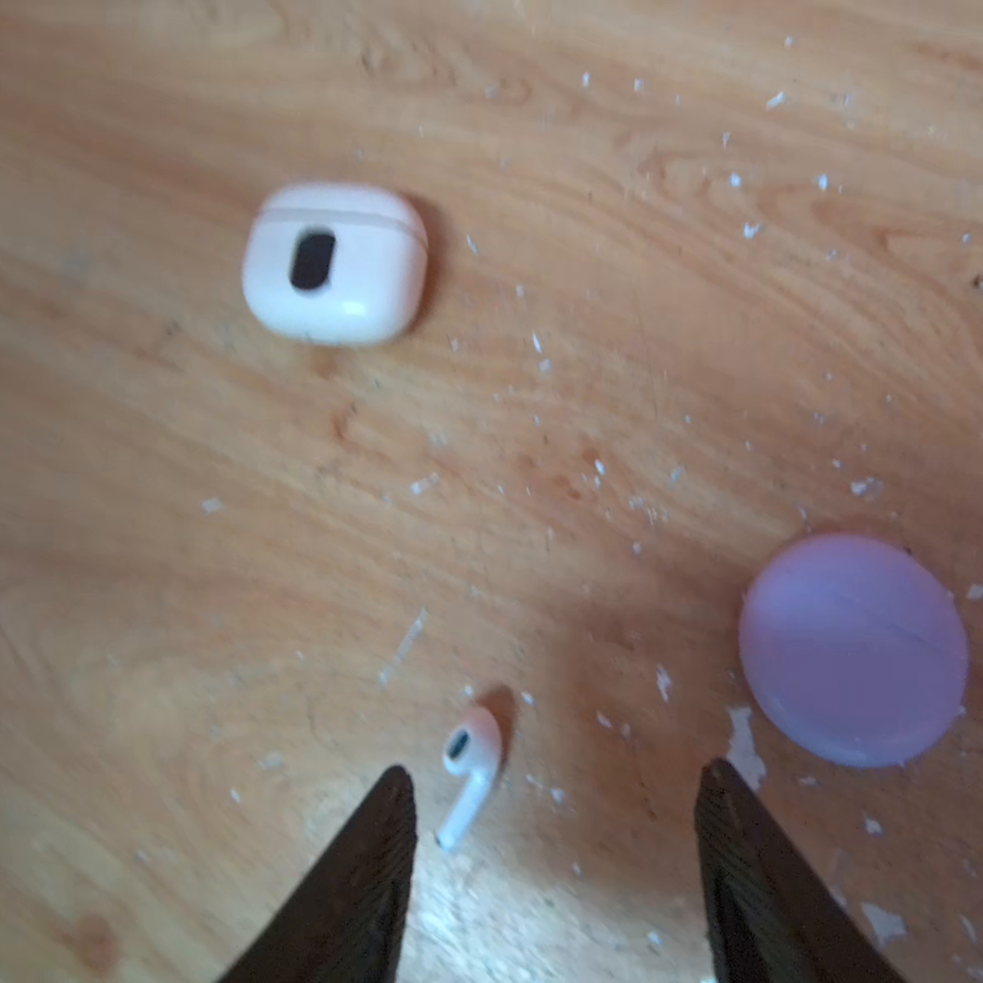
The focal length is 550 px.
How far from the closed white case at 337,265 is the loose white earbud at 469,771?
Approximately 135 mm.

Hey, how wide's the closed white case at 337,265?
Approximately 54 mm.

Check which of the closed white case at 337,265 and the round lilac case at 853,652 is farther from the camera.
The closed white case.

